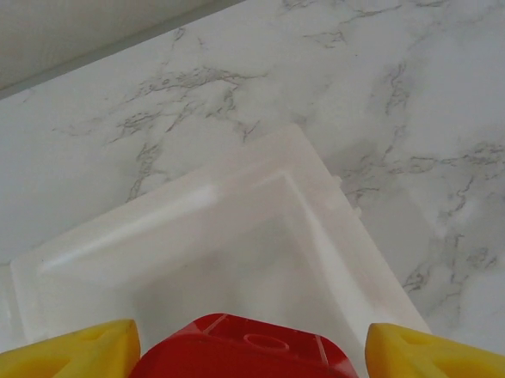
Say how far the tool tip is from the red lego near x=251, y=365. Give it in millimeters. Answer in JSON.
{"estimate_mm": 24}
